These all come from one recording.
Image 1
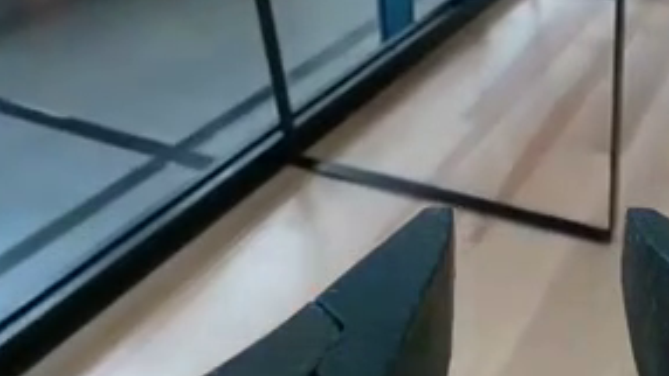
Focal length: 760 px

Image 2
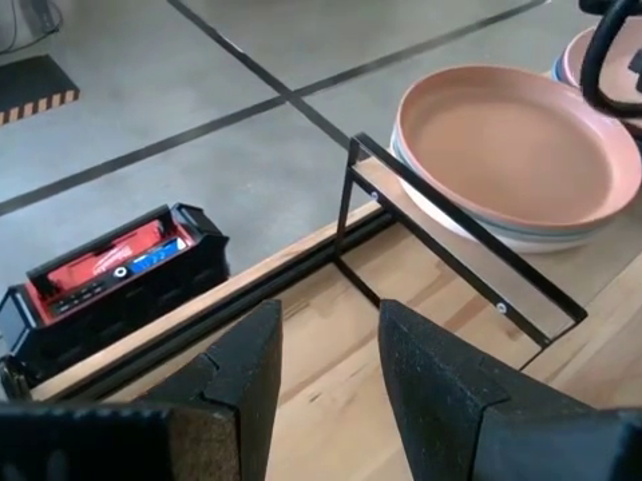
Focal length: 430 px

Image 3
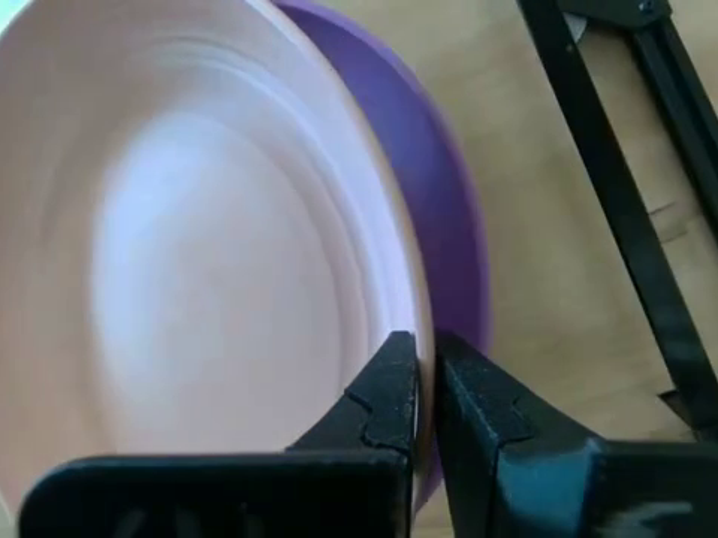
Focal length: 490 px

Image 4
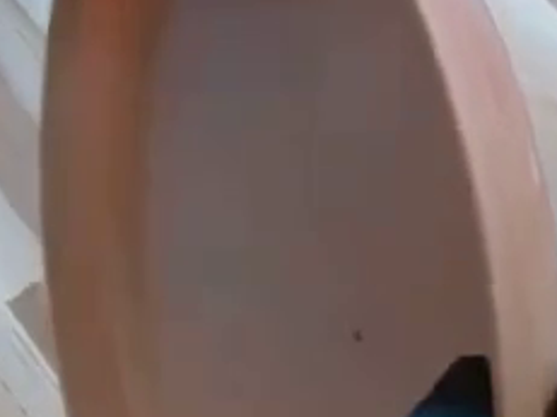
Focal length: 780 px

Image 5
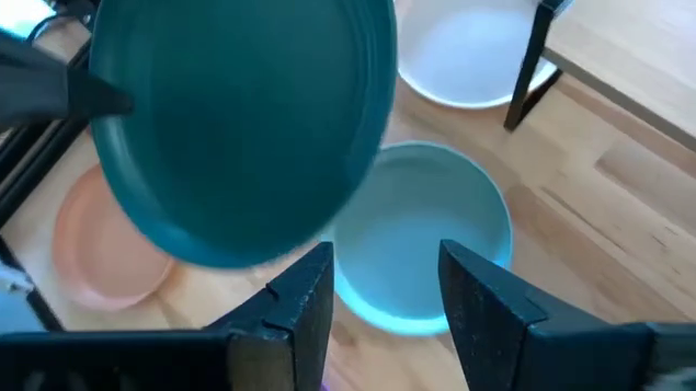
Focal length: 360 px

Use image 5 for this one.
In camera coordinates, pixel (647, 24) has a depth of 20.6 cm.
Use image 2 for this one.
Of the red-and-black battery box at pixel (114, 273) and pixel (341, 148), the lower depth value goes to the red-and-black battery box at pixel (114, 273).
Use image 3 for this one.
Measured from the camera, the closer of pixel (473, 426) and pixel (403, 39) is pixel (473, 426).
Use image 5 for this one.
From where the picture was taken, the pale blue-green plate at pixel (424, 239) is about 36.0 cm away.
